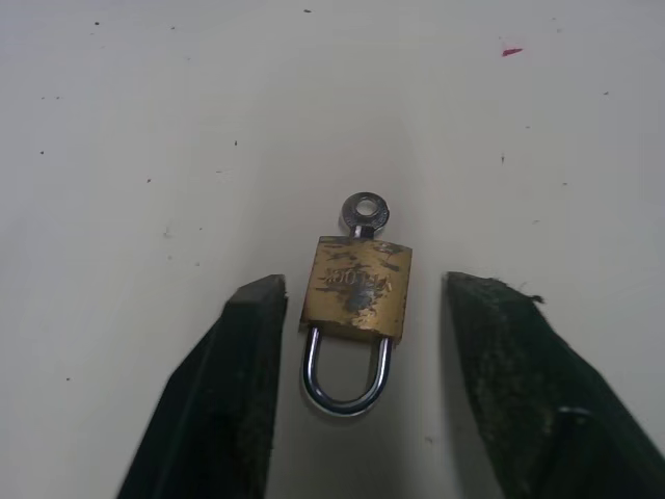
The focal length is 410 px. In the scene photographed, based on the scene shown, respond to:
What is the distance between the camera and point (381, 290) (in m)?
0.093

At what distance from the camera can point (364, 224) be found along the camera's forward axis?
0.106 m

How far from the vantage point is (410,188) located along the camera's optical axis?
0.115 m

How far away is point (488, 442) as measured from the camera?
85 millimetres

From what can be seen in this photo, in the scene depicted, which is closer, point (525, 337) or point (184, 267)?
point (525, 337)

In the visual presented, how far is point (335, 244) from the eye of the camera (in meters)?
0.099

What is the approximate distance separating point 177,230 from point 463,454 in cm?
9.3

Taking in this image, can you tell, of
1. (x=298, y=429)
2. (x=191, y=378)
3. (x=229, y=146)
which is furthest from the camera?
(x=229, y=146)

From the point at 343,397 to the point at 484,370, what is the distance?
32mm

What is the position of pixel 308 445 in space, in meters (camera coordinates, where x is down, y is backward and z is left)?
(0.043, -0.089, 0.006)

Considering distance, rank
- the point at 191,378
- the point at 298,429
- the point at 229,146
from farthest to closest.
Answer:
the point at 229,146, the point at 298,429, the point at 191,378

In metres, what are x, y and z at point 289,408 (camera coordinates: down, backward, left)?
(0.036, -0.093, 0.010)

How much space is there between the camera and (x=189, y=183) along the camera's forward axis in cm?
12.3

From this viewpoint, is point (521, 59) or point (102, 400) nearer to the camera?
point (102, 400)

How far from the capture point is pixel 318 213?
0.376 feet

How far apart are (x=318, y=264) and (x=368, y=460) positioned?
4.5cm

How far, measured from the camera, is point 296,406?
93mm

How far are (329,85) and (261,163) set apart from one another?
3.6 cm

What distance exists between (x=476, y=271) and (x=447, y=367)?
0.025 metres

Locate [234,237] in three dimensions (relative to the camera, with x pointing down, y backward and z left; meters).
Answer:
(-0.004, -0.114, 0.028)

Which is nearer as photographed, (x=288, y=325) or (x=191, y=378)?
(x=191, y=378)

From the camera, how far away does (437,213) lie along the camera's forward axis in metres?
0.111

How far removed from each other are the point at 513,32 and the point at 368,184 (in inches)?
3.02
